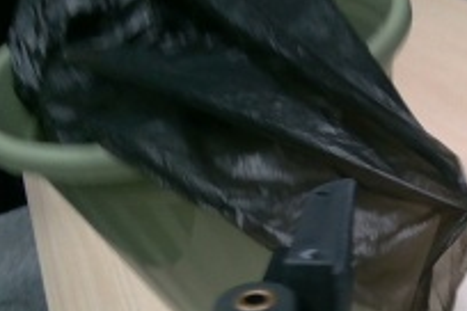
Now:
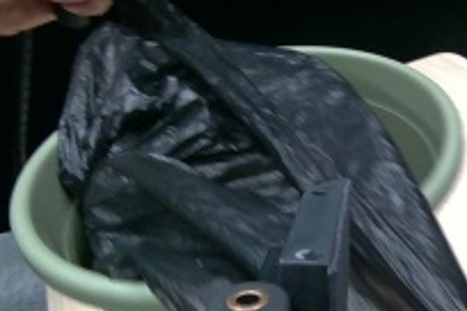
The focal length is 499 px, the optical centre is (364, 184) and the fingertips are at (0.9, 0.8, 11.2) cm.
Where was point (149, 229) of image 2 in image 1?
[108, 114]
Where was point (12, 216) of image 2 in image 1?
out of view
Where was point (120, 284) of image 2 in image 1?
[70, 151]
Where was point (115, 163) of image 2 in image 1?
[67, 61]
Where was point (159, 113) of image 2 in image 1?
[104, 14]
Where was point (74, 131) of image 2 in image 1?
[24, 42]
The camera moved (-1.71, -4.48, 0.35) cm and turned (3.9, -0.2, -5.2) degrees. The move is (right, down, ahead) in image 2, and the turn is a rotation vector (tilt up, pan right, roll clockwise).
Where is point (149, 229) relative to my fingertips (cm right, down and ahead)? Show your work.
Match in image 1: (108, 114)
Lens distortion: small
Corrected for the turn = (108, 114) rotated by (-3.9, 0.2, 5.2) degrees = (118, 126)
Parallax in y = 126 - 229 = -103 px
Pixels from centre = 126 - 184 = -58 px
Depth = (focal length * move down - pixels from centre * move ahead) / parallax = (499 * (-4.48) - (-58) * 0.35) / (-103) = (-2235.52 - (-20.3)) / (-103) = -2215.22 / (-103) = 21.5 cm
Right of the camera = (x - centre x) * depth / focal length = (149 - 364) * 21.5 / 499 = -9.3 cm
Down from the camera = (y - centre y) * depth / focal length = (229 - 184) * 21.5 / 499 = 1.9 cm
From the fingertips = (right, down, depth) - fingertips = (-9.3, 1.9, 21.5) - (0.9, 0.8, 11.2) = (-10.2, 1.1, 10.3) cm
Between the fingers? no
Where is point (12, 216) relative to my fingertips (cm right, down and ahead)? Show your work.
Match in image 1: out of view, so can't triangulate
Depth by eye ≈ 21.2 cm
Right of the camera ≈ -15.1 cm
Down from the camera ≈ 1.3 cm
From the fingertips = (right, down, depth) - fingertips = (-15.1, 1.3, 21.2) - (0.9, 0.8, 11.2) = (-16.0, 0.5, 10.0) cm
Between the fingers? no
